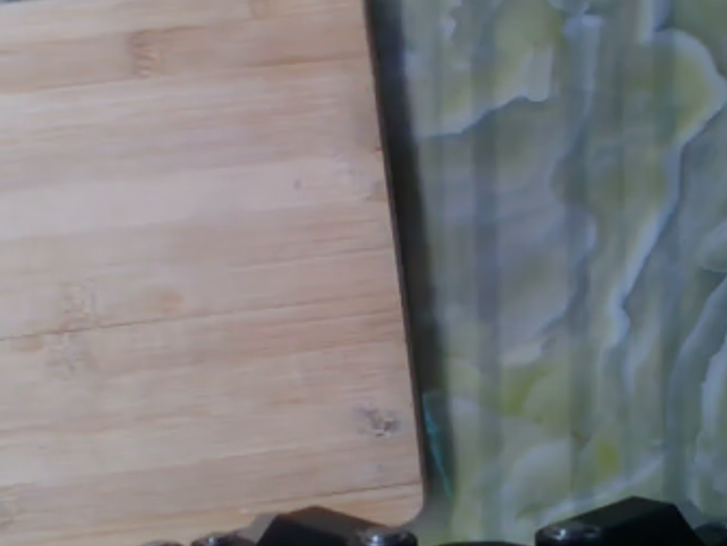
What depth does the camera see the spot at pixel (331, 285) at (cm)? Roughly is fine. Spell it out. Forty-one centimetres.
what's the real distance the spot at pixel (292, 70) to the spot at pixel (300, 240)
Measure in cm. Roughly is fine. Spell it out. Seven centimetres.
Estimate depth: the spot at pixel (432, 333). Measure in cm. Roughly is fine. Spell it out. Forty-two centimetres.
Guess how far the spot at pixel (156, 469) is from the lens. Measure in cm. Roughly is fine. Spell it out. Forty-two centimetres.
Give the 3D distance separating the spot at pixel (335, 344) and the spot at pixel (156, 469). Measure in cm. Roughly is fine. Spell it out. Nine centimetres.
